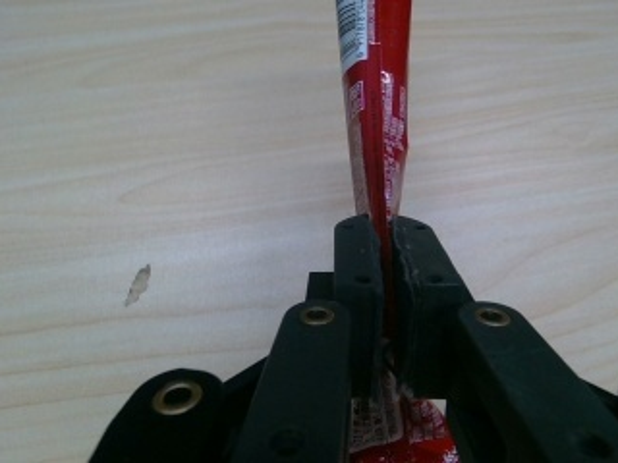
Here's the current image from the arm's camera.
How far does the camera sit from the long red sachet seen at x=377, y=107 (mm)? A rough figure will do.

103 mm.

Looking at this photo, what's the depth of point x=238, y=87 (mm)? A rough figure will do.

203 mm.

So how far away from us is point x=564, y=145 in this picture (mm)? A rough figure will do.

183 mm.

